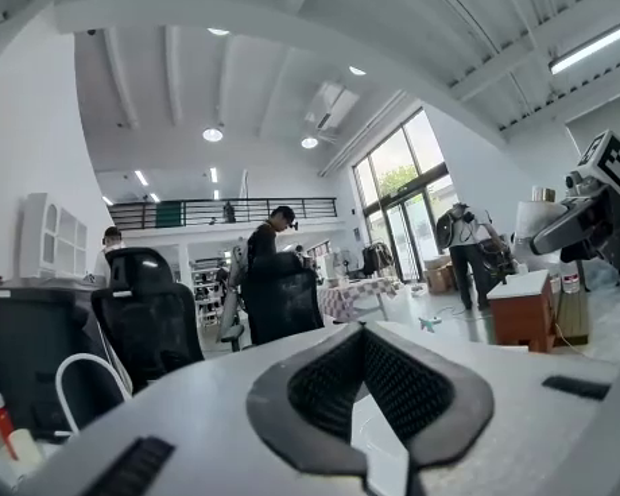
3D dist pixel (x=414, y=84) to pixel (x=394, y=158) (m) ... 4.4
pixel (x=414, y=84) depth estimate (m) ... 1.3
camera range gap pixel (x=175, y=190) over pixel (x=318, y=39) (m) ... 5.5
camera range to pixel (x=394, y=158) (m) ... 5.2
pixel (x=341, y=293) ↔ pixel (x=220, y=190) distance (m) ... 6.5
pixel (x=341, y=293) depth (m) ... 2.0
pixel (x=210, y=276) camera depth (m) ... 6.3
